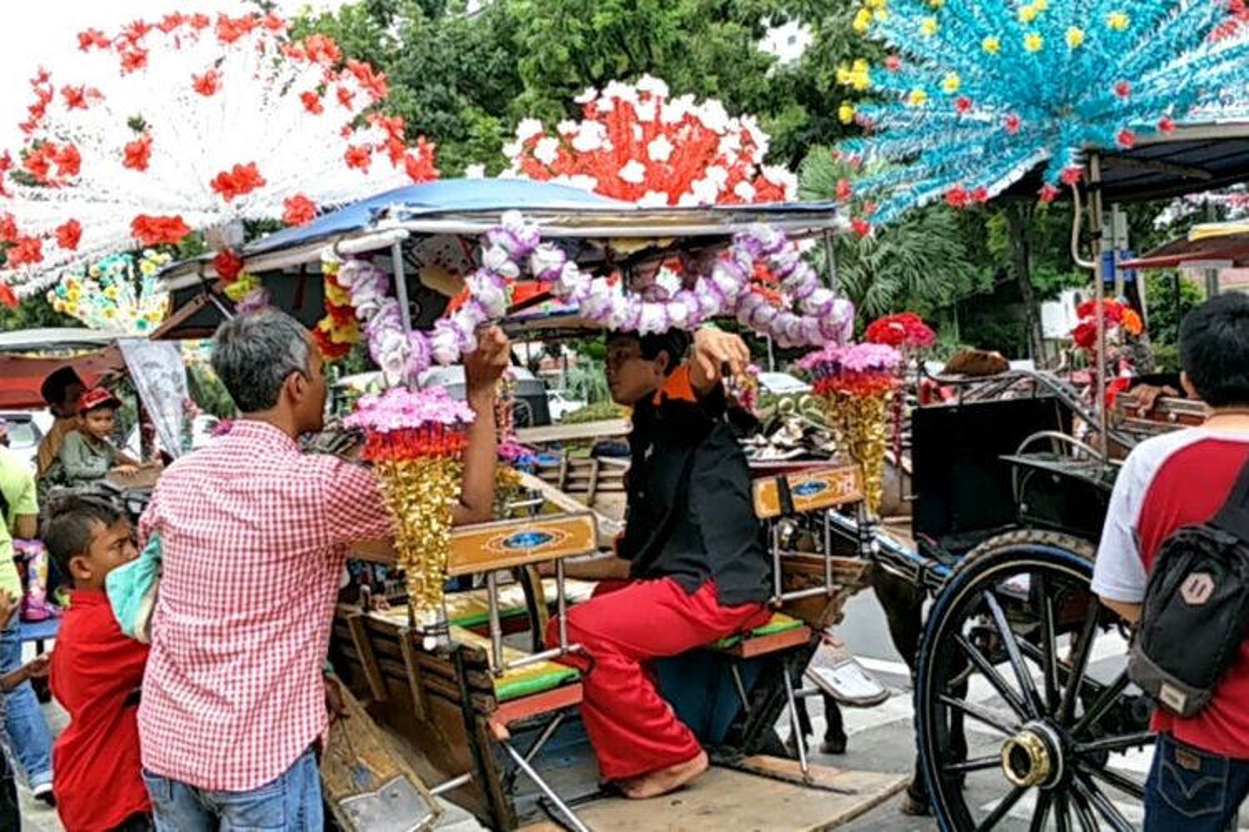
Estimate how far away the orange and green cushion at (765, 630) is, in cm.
422.7
